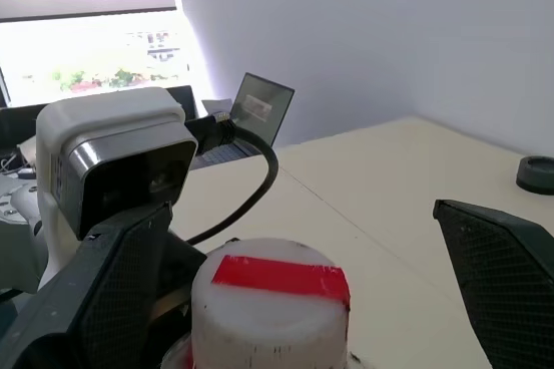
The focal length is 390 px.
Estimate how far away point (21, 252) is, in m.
0.205
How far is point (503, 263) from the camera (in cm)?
7.5
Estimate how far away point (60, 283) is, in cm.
6.4
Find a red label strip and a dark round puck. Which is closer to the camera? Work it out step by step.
Red label strip: pixel (249, 272), depth ≈ 9.7 cm
Dark round puck: pixel (543, 175), depth ≈ 50.3 cm
Depths: 9.7 < 50.3
Answer: red label strip
